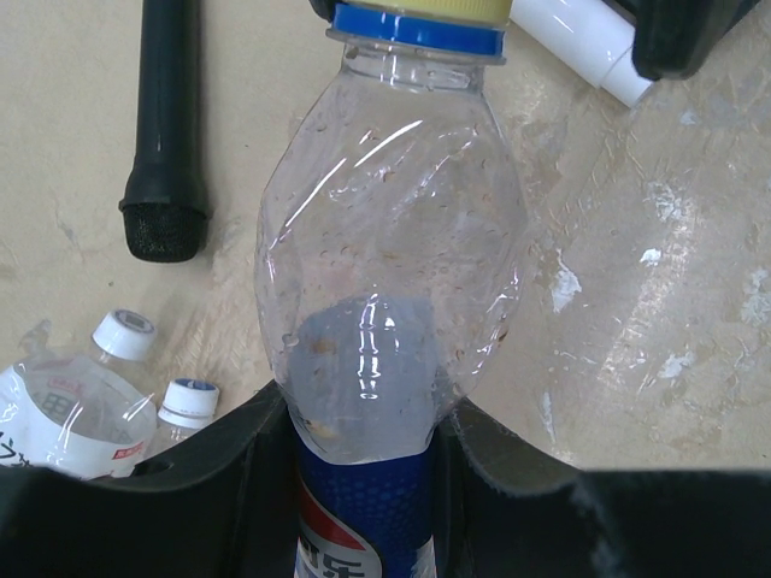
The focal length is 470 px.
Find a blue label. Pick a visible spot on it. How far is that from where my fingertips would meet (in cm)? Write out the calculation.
Where the fingertips would meet: pixel (367, 370), depth ≈ 14.8 cm
Blue label: pixel (365, 514), depth ≈ 10.1 cm
Forward = object depth - fingertip depth = 10.1 - 14.8 = -4.7 cm
Right of the fingertips ≈ 0.2 cm
Down from the fingertips ≈ 2.3 cm
Straight-line distance = sqrt(forward^2 + right^2 + down^2) = sqrt((-4.7)^2 + 0.2^2 + 2.3^2) = 5.2 cm
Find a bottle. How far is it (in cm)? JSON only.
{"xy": [394, 219], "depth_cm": 8.2}
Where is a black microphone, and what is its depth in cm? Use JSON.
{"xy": [164, 205], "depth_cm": 27.2}
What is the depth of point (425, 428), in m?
0.094
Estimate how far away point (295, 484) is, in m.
0.112
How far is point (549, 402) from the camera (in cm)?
25.9
